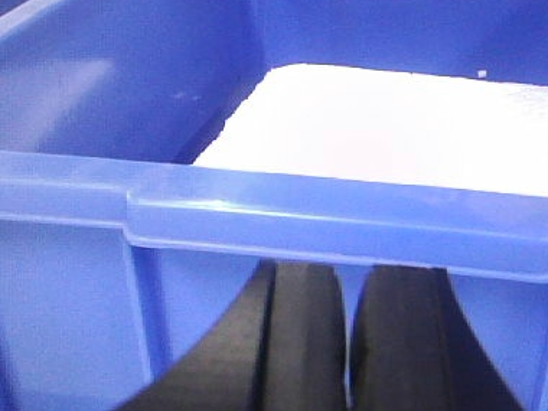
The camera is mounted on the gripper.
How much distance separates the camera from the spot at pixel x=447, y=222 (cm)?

Measured from the camera, the spot at pixel x=447, y=222 is 18.4 cm away.

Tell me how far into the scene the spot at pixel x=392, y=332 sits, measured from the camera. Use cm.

The spot at pixel x=392, y=332 sits 9.5 cm from the camera.

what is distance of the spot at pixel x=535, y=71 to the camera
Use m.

The spot at pixel x=535, y=71 lies at roughly 0.626 m from the camera.

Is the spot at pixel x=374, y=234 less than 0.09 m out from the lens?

no

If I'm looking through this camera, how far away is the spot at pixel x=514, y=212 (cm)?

Looking through the camera, the spot at pixel x=514, y=212 is about 18.9 cm away.

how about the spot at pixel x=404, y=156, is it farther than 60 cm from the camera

no

